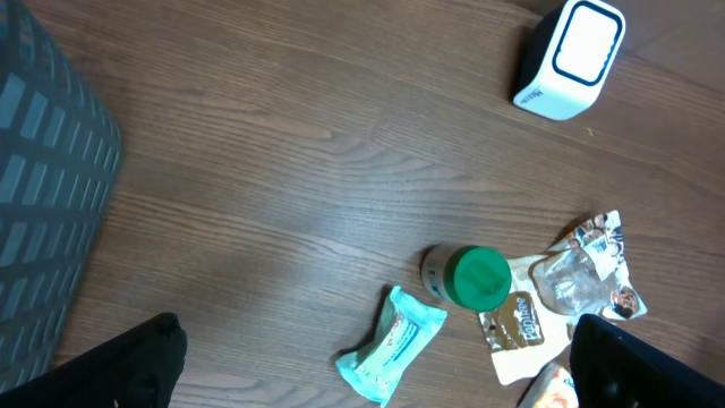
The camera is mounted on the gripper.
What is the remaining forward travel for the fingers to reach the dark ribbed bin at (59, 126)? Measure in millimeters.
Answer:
Roughly 166 mm ahead of the tips.
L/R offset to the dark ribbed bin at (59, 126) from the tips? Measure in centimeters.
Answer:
About 20.0 cm left.
